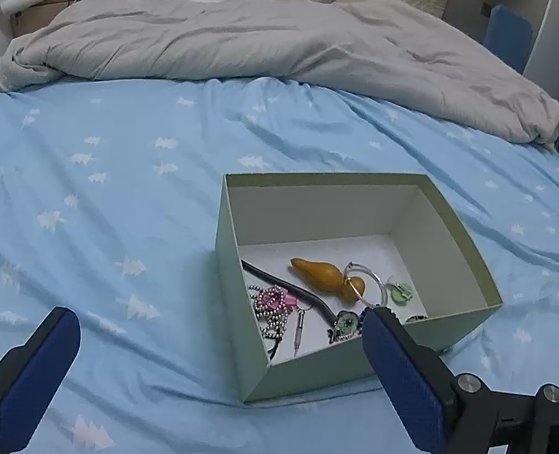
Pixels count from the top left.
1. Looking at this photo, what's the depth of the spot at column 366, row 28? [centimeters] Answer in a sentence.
From the lens, the spot at column 366, row 28 is about 101.7 centimeters away.
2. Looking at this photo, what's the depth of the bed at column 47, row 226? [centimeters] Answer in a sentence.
From the lens, the bed at column 47, row 226 is about 34.3 centimeters away.
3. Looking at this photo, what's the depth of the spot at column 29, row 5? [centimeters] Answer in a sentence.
From the lens, the spot at column 29, row 5 is about 92.6 centimeters away.
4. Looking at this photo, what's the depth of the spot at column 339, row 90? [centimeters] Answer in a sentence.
From the lens, the spot at column 339, row 90 is about 72.0 centimeters away.
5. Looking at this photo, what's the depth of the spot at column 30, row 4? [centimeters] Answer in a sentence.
From the lens, the spot at column 30, row 4 is about 92.9 centimeters away.
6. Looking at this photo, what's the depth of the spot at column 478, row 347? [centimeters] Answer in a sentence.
From the lens, the spot at column 478, row 347 is about 36.4 centimeters away.
